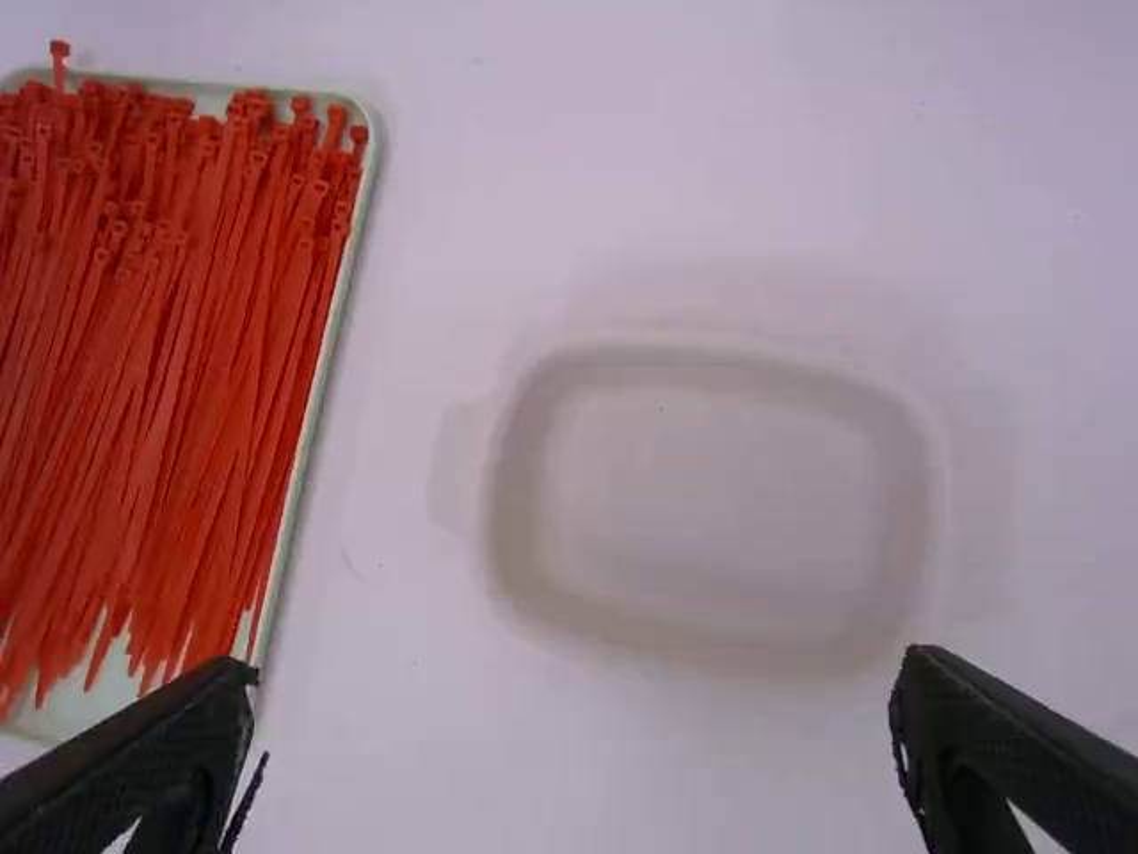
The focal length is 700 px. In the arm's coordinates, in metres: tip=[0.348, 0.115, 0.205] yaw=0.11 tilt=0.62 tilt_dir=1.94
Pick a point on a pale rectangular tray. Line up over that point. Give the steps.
Pale rectangular tray: pixel (54, 712)
Spot straight below the gripper: (668, 580)
Offset right in the picture ≈ -0.332 m
Offset up in the picture ≈ -0.074 m
Picture right, in the arm's axes = (cos(yaw), sin(yaw)) = (cos(0.11), sin(0.11)) = (0.994, 0.110)
Picture up, in the arm's axes = (-sin(yaw), cos(yaw)) = (-0.110, 0.994)
Move = offset right * picture right + offset up * picture up = -0.332 * (0.994, 0.110) + (-0.074) * (-0.110, 0.994) = (-0.322, -0.110) m
New position = tip + move = (0.348, 0.115) + (-0.322, -0.110) = (0.026, 0.005) m
Length of the move = sqrt((-0.322)^2 + (-0.110)^2) = 0.340 m
Lined up before moving (within 0.02 m)? 0.340 >= 0.02, so no
